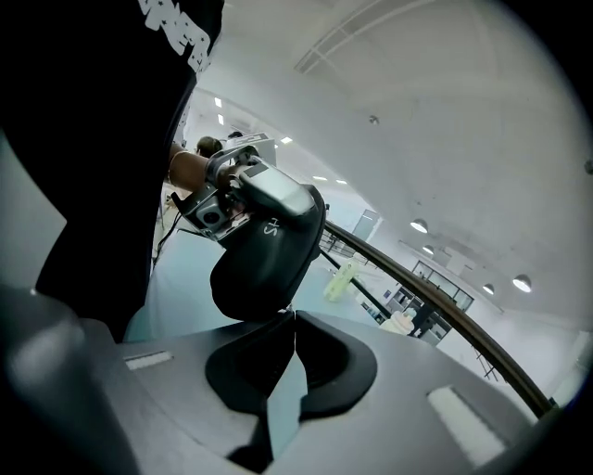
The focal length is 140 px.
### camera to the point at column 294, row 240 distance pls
103 millimetres

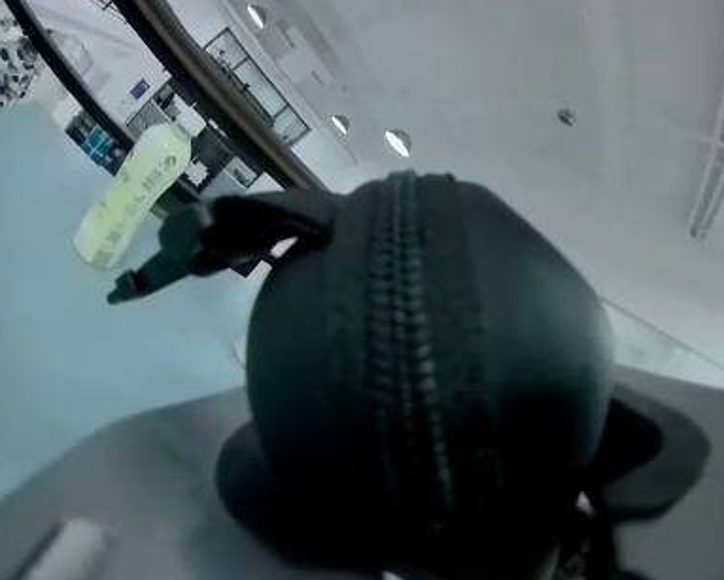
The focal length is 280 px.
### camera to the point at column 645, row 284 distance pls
2153 millimetres

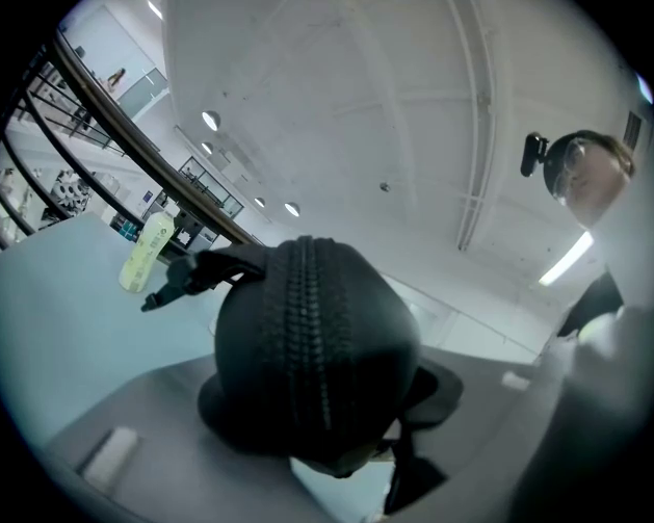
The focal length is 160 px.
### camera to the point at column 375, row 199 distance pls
3630 millimetres

